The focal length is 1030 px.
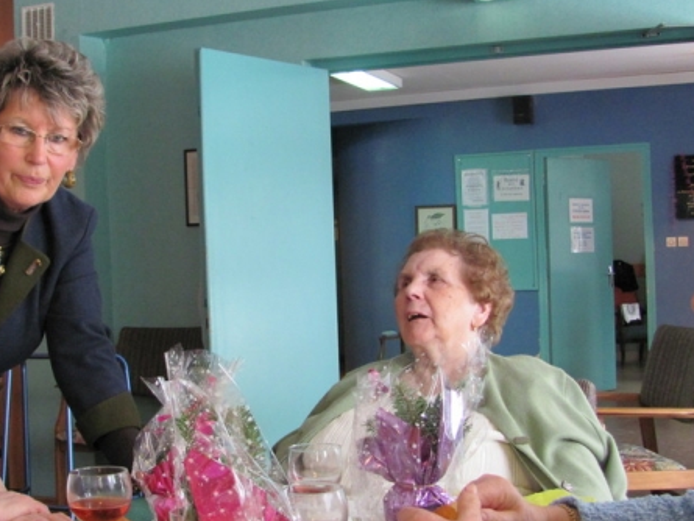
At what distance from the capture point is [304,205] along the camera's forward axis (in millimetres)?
5412

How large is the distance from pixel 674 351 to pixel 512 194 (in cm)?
558

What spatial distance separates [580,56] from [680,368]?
15.4 ft

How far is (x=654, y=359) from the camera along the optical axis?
4879mm

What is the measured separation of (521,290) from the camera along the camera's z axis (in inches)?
402

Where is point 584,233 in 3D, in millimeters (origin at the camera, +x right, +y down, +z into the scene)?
(2317, -265, 10404)

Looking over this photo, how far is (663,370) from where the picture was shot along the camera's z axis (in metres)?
4.76

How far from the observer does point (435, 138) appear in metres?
10.5

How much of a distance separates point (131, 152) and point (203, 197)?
1.15 meters

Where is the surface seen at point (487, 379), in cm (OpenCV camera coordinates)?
(34, 29, 256)

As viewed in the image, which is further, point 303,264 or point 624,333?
point 624,333

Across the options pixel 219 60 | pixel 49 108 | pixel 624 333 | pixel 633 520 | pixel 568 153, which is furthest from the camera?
pixel 624 333

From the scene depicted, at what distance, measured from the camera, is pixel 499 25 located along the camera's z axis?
5053 mm

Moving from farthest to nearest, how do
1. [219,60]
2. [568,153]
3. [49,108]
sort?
[568,153] > [219,60] > [49,108]

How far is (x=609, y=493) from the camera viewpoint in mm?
2395

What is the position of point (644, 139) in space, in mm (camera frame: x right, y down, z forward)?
(2771, -1126, 9970)

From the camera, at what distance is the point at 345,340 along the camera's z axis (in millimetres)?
11199

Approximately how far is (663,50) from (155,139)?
15.3 ft

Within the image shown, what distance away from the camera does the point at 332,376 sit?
5488mm

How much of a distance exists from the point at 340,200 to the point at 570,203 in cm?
237

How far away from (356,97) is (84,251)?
26.3 feet

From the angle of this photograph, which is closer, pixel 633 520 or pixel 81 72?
pixel 633 520

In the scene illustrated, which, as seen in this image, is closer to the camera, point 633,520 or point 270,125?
point 633,520
